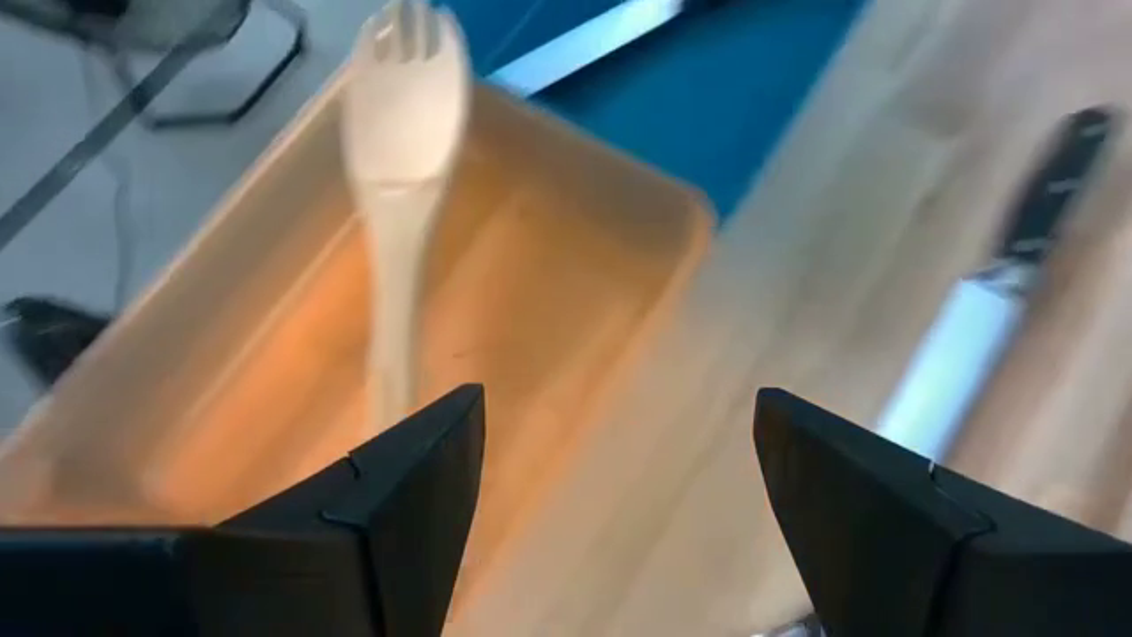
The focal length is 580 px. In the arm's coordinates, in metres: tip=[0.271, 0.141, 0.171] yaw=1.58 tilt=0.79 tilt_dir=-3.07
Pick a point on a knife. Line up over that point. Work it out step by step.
Knife: pixel (961, 351)
Spot straight below the gripper: (620, 520)
Error right in the image ~ 0.159 m
Error up in the image ~ 0.070 m
Image right, in the arm's axes = (cos(yaw), sin(yaw)) = (cos(1.58), sin(1.58)) = (-0.009, 1.000)
Image up, in the arm's axes = (-sin(yaw), cos(yaw)) = (-1.000, -0.009)
Move = error right * image right + error up * image up = 0.159 * (-0.009, 1.000) + 0.070 * (-1.000, -0.009) = (-0.071, 0.158) m
Goal = tip + move = (0.271, 0.141) + (-0.071, 0.158) = (0.200, 0.299) m
Distance to move = sqrt((-0.071)**2 + 0.158**2) = 0.173 m
Lined up before moving (within 0.02 m)? 0.173 >= 0.02, so no
